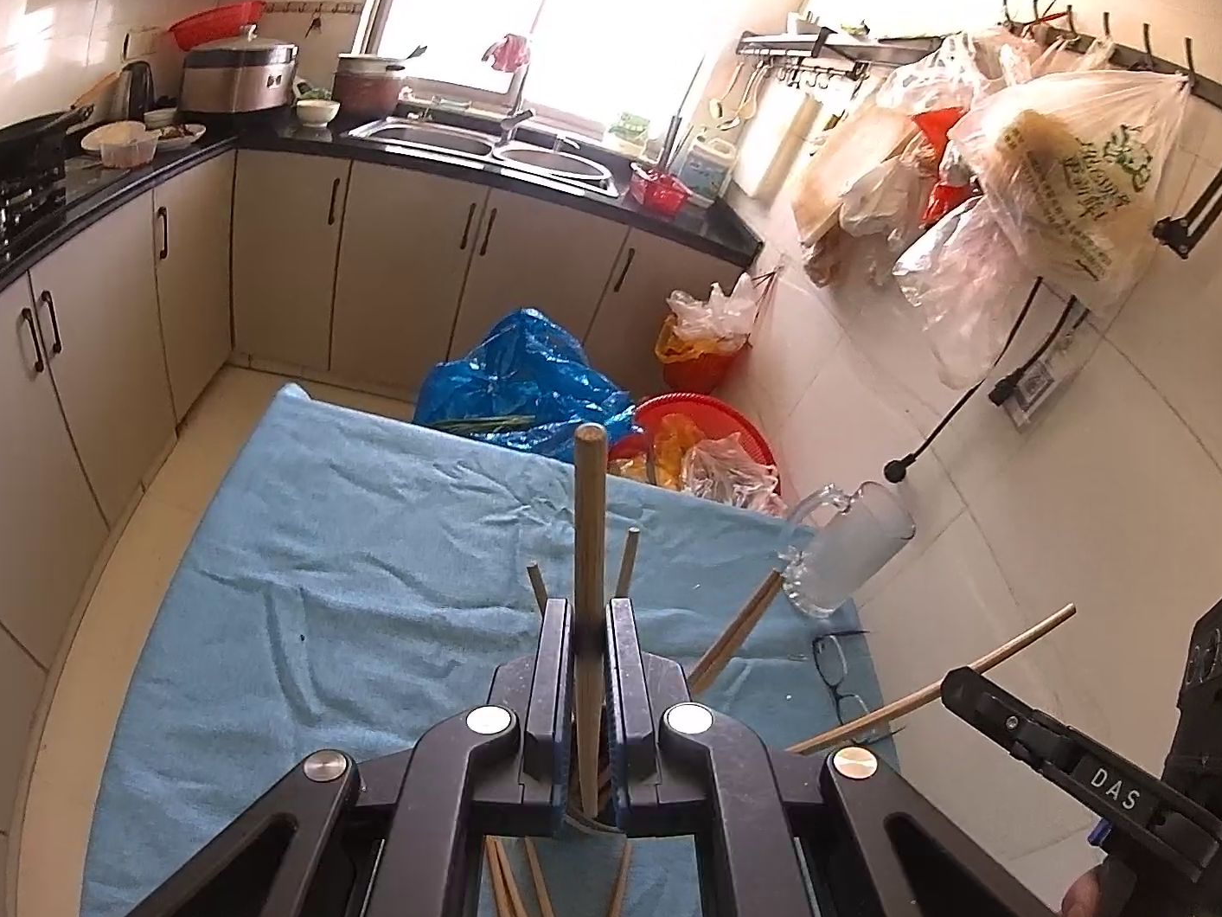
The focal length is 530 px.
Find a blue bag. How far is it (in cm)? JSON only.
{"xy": [523, 390], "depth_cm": 86.3}
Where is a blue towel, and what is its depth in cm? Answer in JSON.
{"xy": [350, 593], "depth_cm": 38.5}
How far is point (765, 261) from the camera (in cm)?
122.3
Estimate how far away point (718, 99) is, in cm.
134.0
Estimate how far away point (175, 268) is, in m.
0.910
